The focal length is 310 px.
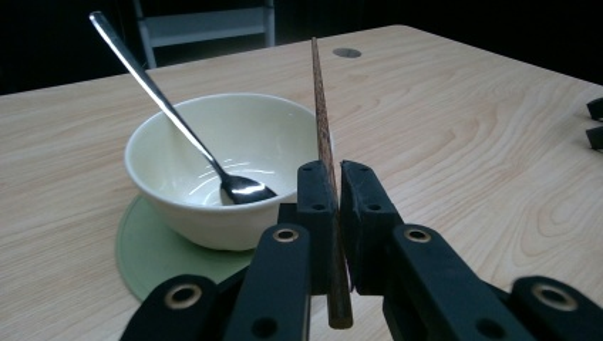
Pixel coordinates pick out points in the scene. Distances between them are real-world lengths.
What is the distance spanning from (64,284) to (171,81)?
0.288 meters

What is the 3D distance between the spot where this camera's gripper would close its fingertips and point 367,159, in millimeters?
188

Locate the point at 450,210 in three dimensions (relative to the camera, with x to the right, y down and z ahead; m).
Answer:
(0.119, 0.032, 0.246)

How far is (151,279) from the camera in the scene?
18.3cm

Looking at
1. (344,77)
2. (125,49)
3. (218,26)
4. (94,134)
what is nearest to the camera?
(125,49)

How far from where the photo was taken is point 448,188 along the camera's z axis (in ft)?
0.877

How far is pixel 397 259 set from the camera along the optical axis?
0.225 feet

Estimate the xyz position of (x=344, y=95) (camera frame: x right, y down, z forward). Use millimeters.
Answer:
(55, -96, 397)

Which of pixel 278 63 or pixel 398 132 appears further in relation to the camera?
pixel 278 63

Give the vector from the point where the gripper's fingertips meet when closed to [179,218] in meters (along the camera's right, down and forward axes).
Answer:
(-0.070, 0.016, 0.038)

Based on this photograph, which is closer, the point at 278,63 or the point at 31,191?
the point at 31,191

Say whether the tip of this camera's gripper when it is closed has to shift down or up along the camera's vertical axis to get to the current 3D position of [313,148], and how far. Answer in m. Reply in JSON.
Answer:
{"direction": "up", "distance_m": 0.023}

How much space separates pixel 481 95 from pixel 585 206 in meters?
0.209

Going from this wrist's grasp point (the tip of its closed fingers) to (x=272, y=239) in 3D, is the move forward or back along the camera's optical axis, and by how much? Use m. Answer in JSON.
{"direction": "back", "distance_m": 0.044}

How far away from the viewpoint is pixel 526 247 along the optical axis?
0.729 ft

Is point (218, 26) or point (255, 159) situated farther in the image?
point (218, 26)

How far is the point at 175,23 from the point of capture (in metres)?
1.560

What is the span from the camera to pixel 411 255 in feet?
0.210

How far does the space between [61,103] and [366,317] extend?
1.260 ft

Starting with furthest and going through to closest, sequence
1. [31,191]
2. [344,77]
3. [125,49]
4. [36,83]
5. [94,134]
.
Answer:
[36,83], [344,77], [94,134], [31,191], [125,49]

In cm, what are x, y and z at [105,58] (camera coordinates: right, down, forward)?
(-93.5, -53.5, 146.1)

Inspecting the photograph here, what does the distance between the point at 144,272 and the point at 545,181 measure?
0.340 m

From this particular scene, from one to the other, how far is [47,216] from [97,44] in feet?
5.136

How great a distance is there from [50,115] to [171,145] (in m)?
0.210

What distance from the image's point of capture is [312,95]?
1.286ft

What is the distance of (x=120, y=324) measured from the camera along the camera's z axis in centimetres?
16.6

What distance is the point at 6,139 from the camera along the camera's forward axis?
0.285m
